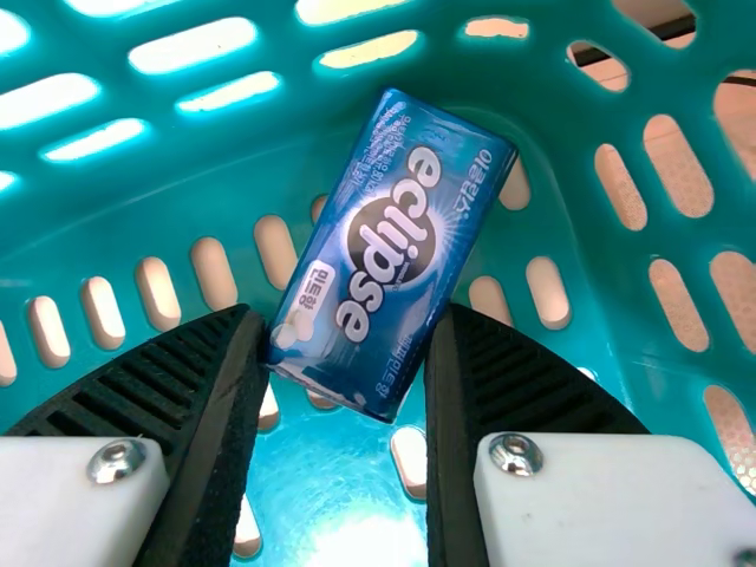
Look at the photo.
Operator: If this photo were printed and then turned round through a half circle, which side would the basket at 171,154 be on, left or right?
Robot: right
Operator: If this photo were printed on thin paper, held up to a light and viewed from the back, on which side would the basket at 171,154 be: left or right?
Robot: right
